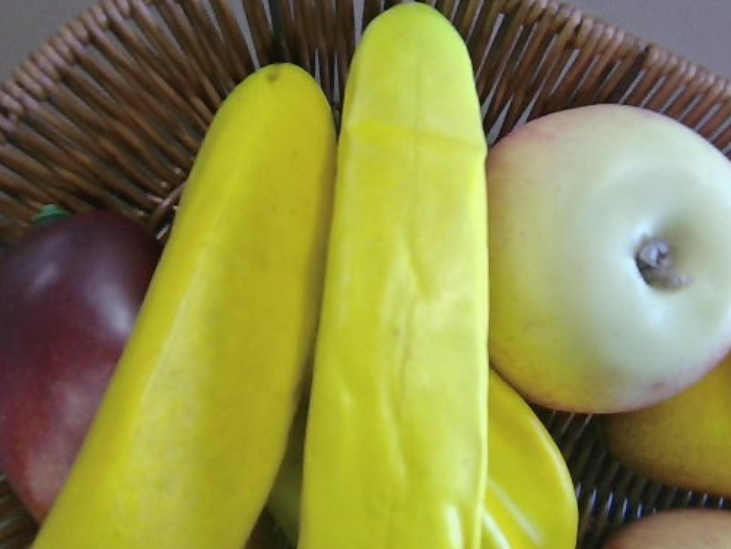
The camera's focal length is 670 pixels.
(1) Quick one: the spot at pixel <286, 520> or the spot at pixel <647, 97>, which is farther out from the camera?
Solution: the spot at pixel <647, 97>
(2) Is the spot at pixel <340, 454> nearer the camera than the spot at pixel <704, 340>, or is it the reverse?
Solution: the spot at pixel <340, 454>
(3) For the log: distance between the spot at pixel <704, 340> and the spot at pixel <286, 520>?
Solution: 10.3 cm
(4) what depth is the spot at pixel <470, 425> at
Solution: 12.4 cm
